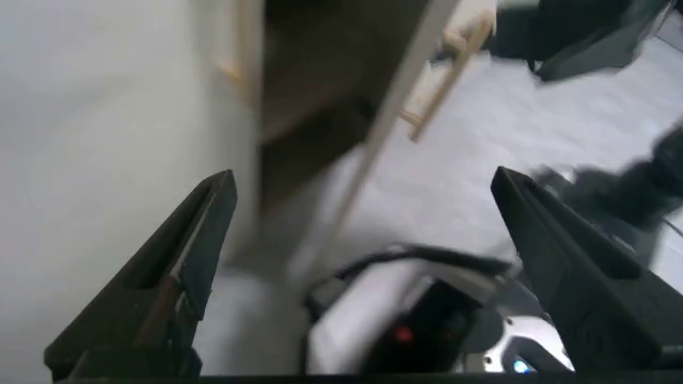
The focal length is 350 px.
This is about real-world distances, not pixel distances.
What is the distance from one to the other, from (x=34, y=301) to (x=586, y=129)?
6.120 ft

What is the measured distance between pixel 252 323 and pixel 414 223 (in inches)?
20.23

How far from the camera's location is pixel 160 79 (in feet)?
1.06

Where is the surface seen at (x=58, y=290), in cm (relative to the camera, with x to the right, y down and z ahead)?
(-34.4, 11.7, 41.8)

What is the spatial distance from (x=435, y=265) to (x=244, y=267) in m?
0.43

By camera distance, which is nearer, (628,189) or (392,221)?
(628,189)

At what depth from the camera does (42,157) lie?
11.26 inches

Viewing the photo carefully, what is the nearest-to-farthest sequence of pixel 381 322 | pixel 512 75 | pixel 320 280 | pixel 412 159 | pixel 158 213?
pixel 158 213 → pixel 381 322 → pixel 320 280 → pixel 412 159 → pixel 512 75

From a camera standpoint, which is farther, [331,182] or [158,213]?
[331,182]

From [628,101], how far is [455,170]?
130.1 cm

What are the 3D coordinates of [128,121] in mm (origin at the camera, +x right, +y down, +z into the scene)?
(-202, -70, 330)

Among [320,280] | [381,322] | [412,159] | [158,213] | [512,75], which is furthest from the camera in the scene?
[512,75]

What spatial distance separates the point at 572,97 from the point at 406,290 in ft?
4.85

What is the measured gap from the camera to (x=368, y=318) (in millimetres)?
597

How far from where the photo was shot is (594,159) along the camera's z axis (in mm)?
1442

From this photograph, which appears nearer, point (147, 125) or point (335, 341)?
point (147, 125)

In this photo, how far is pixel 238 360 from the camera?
71.9 cm

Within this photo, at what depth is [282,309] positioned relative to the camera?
78.9 cm

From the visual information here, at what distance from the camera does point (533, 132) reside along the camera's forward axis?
1.37 metres

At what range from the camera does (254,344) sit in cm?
74.0

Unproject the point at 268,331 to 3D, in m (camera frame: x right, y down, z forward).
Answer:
(-0.158, 0.300, 0.760)

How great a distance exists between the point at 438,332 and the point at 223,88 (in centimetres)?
53.1

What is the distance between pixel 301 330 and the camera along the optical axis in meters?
0.78
